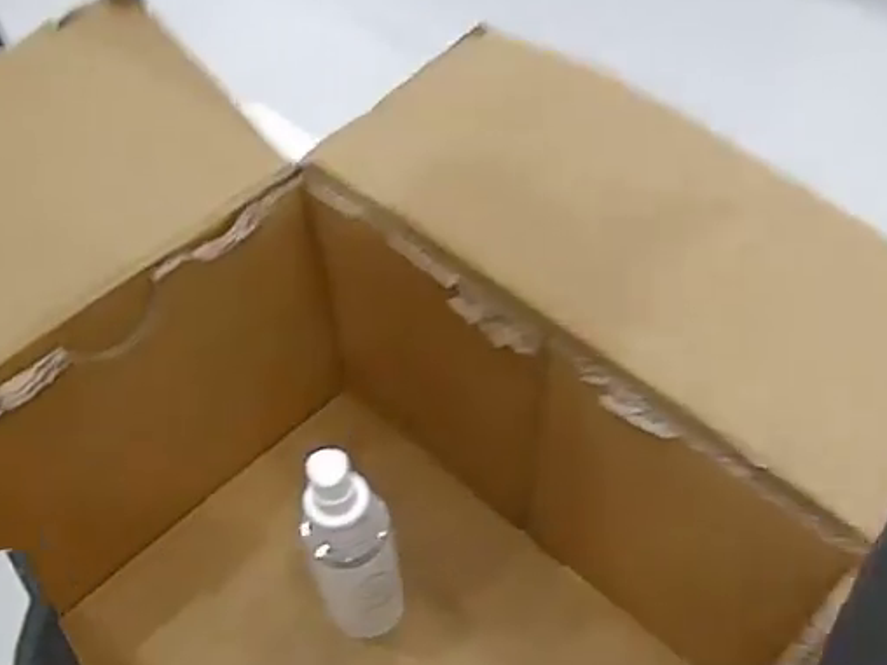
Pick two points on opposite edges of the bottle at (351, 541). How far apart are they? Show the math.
Actual size ≈ 3.6 cm
Edges: (306, 553), (392, 532)
Size in pixels = √((392 − 306)² + (553 − 532)²) = 89 px
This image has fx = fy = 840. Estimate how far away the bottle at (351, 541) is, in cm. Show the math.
Distance = focal length × actual size ÷ size in pixels = 840 × 3.6 ÷ 89 = 34.0 cm
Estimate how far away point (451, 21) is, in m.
1.680
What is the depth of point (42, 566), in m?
0.408
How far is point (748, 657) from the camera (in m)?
0.369
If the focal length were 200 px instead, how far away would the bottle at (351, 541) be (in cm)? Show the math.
Distance = focal length × actual size ÷ size in pixels = 200 × 3.6 ÷ 89 = 8.1 cm
